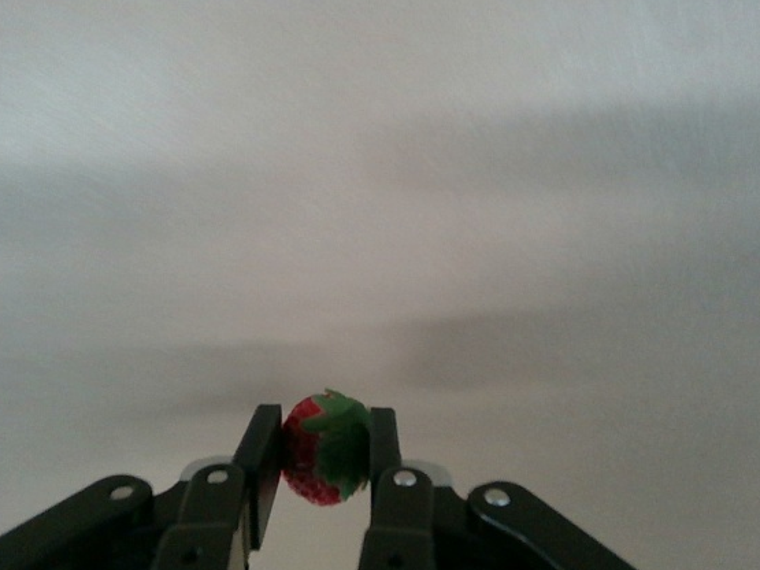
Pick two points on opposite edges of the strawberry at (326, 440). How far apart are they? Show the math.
Actual size ≈ 3.3 cm
Edges: (324, 506), (328, 389)
Apparent size = √((328 − 324)² + (506 − 389)²) = 117 px
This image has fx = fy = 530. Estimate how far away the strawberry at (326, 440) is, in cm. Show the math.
Depth = focal length × actual size ÷ apparent size = 530 × 3.3 ÷ 117 = 14.9 cm
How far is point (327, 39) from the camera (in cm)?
20.3
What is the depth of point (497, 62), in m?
0.203
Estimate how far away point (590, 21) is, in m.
0.199
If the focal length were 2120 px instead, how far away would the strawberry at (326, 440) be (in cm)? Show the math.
Depth = focal length × actual size ÷ apparent size = 2120 × 3.3 ÷ 117 = 59.8 cm
